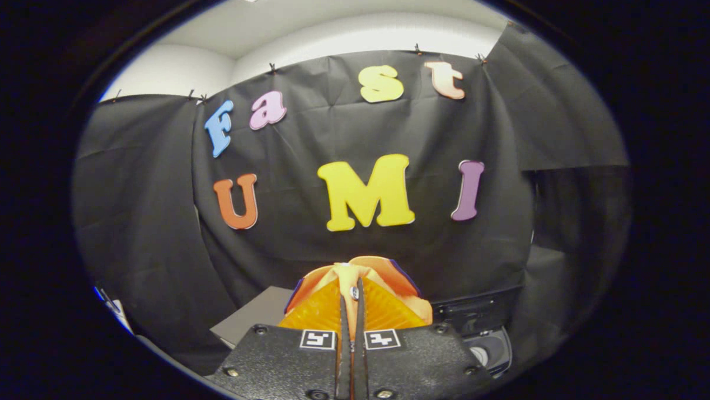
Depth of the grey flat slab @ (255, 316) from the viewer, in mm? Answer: 293 millimeters
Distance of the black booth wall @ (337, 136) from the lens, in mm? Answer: 702 millimeters
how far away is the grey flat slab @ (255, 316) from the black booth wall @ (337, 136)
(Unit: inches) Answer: 28.4 inches
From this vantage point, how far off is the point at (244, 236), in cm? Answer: 84.7 centimeters
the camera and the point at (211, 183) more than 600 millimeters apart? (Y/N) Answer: Y
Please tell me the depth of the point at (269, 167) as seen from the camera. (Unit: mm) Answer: 775 millimeters
